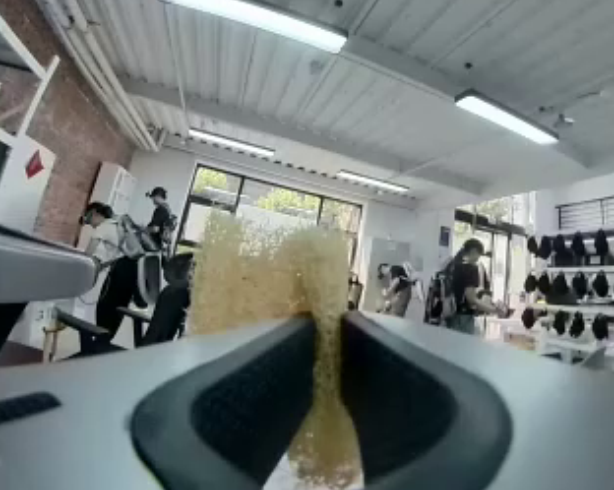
Q: Which of these is closer to the viewer: pixel 160,36 or pixel 567,158?
A: pixel 160,36
Q: Distance, pixel 122,97 to pixel 589,178 in feet? Digits only.
A: 18.6
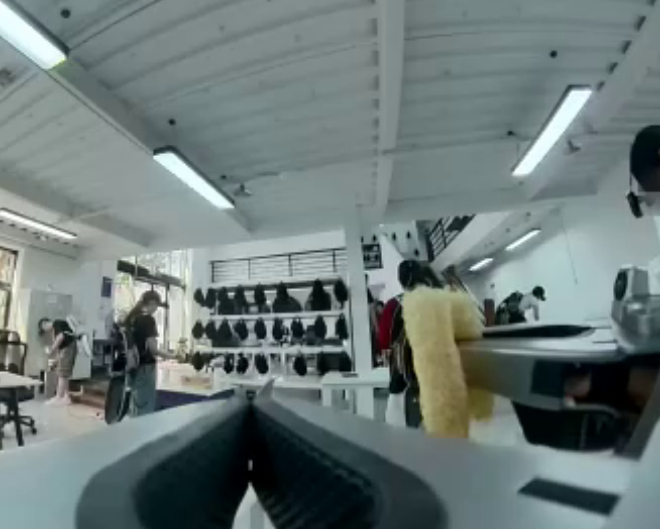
Q: Which of these is closer to the viewer: pixel 384,114 or pixel 63,295?
A: pixel 384,114
Q: Distance, pixel 293,101 to pixel 330,114 in feet? Digits only.
A: 1.1
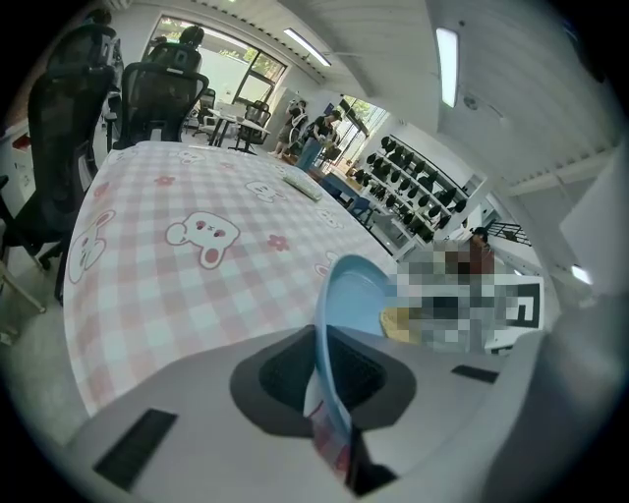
Q: Which of these is closer to the viewer: pixel 291,149 or pixel 263,276?
A: pixel 263,276
Q: Distance, pixel 373,140 to pixel 263,276 in feet? Digits only.
A: 19.4
